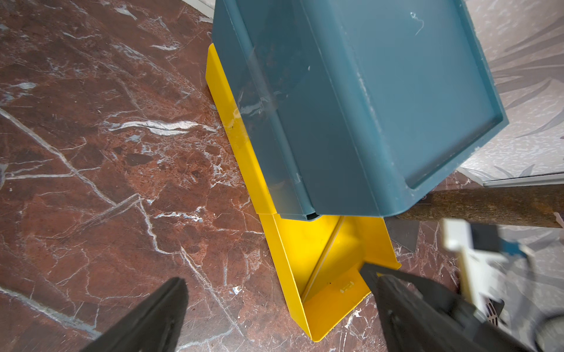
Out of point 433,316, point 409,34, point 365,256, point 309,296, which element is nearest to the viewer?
point 433,316

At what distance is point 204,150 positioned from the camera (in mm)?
282

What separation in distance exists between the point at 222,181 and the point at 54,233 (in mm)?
179

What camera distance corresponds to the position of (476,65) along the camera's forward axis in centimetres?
17.8

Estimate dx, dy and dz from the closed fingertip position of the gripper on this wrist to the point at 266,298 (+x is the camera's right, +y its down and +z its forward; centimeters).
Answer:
(-2.1, 11.8, 19.2)

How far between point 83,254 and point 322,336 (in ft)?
0.934

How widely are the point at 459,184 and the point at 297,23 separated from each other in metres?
0.696

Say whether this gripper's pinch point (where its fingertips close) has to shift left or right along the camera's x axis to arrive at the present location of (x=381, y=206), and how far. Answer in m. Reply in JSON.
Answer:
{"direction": "right", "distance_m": 0.052}

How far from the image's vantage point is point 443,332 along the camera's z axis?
0.195ft

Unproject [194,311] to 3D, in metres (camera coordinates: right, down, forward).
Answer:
(-0.107, 0.160, 0.247)

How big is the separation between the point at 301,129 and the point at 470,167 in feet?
2.443

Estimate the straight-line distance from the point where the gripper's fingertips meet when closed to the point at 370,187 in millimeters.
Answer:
65

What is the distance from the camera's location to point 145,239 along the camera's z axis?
0.778 ft

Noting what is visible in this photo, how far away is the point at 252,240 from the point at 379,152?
0.772 feet

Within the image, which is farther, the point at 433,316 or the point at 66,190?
the point at 66,190

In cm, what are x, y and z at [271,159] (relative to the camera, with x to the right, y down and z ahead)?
(-0.9, -1.4, 19.1)

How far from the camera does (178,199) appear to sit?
0.258 m

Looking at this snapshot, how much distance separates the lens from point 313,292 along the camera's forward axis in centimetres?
31.7

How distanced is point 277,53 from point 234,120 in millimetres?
119

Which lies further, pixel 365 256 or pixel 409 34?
pixel 365 256

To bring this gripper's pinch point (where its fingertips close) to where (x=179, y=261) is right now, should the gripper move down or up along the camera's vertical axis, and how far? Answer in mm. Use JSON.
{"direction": "down", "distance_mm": 51}

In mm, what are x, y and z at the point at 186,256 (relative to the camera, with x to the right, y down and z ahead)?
(-120, 98, 252)

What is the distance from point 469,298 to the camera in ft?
0.631

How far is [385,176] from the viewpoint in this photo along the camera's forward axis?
0.099 metres

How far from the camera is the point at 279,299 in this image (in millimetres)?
295

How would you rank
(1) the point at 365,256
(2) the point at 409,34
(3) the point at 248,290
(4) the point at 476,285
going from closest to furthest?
(2) the point at 409,34 < (4) the point at 476,285 < (3) the point at 248,290 < (1) the point at 365,256

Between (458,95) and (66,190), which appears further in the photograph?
(66,190)
